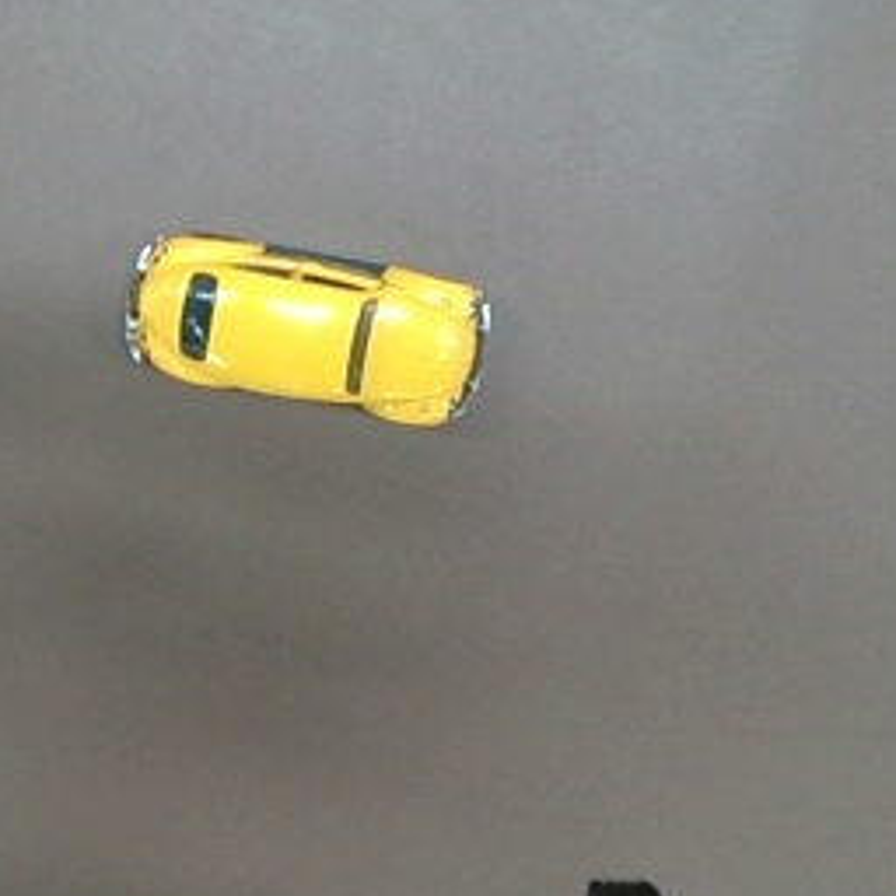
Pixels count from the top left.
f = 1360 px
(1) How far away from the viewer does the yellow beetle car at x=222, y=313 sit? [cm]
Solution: 39.7 cm.
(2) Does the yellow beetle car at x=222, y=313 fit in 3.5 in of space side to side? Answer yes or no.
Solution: Yes.
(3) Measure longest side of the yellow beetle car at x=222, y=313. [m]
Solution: 0.108 m.
